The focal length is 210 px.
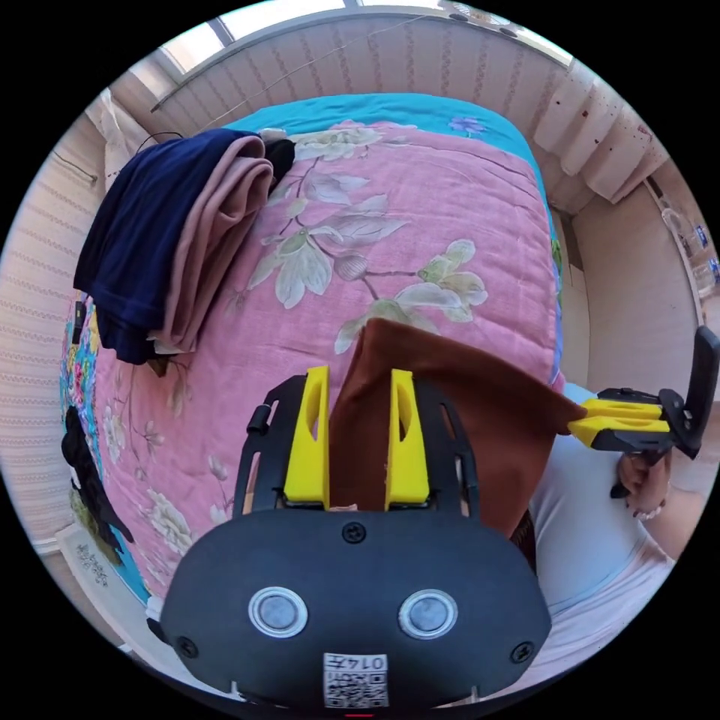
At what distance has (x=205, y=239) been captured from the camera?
0.15 metres

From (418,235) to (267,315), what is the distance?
176 millimetres

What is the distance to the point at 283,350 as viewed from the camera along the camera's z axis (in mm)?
195

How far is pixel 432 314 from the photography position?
0.589 ft

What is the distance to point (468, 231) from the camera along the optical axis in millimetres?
178

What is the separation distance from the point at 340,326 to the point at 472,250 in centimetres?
15.5

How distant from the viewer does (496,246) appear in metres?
0.17

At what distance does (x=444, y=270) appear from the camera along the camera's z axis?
180mm

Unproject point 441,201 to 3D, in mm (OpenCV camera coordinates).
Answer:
(90, -190, 185)

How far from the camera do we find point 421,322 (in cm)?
18.1

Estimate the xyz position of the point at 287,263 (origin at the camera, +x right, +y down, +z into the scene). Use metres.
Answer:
(-0.080, -0.113, 0.203)

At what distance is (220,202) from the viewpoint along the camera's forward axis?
5.45 inches

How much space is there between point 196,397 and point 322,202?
28.2cm

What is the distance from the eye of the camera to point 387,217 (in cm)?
19.3

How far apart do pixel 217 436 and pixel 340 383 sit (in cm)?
16.2

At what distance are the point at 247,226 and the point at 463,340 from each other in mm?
270

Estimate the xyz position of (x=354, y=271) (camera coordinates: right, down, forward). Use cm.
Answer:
(-0.8, -9.4, 19.3)

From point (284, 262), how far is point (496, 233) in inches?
9.19
